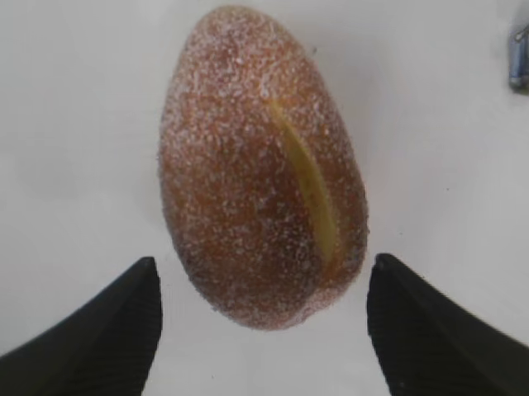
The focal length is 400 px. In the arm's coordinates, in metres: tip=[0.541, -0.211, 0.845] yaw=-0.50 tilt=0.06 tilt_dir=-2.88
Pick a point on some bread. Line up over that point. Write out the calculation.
Bread: at (263, 193)
Spot straight below the gripper: (262, 267)
Offset right in the picture ≈ 0.000 m
Offset up in the picture ≈ 0.026 m
Picture right, in the arm's axes = (cos(yaw), sin(yaw)) = (cos(-0.50), sin(-0.50)) = (0.878, -0.479)
Picture up, in the arm's axes = (-sin(yaw), cos(yaw)) = (0.479, 0.878)
Move = offset right × picture right + offset up × picture up = 0.000 × (0.878, -0.479) + 0.026 × (0.479, 0.878) = (0.012, 0.023) m
Target = tip + move = (0.541, -0.211) + (0.012, 0.023) = (0.553, -0.188) m
Distance to move = √(0.012² + 0.023²) = 0.026 m
Lined up to begin with (within 0.02 m)? 0.026 ≥ 0.02, so no
